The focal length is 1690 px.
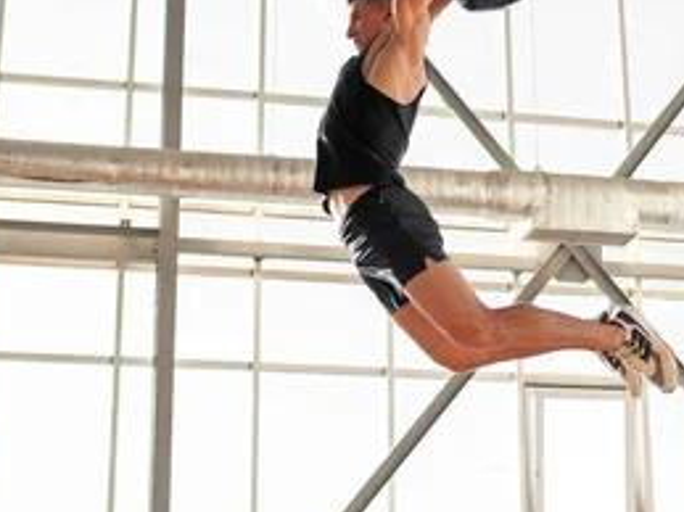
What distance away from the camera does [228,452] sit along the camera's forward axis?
13.3 m

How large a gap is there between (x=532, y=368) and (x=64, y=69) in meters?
4.61

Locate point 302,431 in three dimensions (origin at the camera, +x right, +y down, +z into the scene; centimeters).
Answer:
(-31, 140, 1352)

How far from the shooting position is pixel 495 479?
45.1ft

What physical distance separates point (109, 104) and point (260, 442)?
3097 millimetres

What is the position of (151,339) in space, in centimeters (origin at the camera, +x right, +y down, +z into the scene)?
(-150, 66, 1345)

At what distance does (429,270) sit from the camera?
623 cm

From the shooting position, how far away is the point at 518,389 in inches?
550

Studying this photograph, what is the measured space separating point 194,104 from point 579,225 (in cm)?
349

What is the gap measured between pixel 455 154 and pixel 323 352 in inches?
83.3

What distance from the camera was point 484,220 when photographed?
13567mm

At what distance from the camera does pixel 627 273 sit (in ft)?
47.3

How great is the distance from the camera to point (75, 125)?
46.1ft

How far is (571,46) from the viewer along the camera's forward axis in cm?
1506

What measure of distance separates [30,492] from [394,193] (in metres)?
7.31

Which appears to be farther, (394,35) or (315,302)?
(315,302)

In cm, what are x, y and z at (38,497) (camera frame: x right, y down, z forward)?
(-229, 182, 1294)

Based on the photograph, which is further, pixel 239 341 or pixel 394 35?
pixel 239 341

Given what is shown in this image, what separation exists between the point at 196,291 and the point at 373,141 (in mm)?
7516

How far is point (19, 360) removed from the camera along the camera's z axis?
13.2m
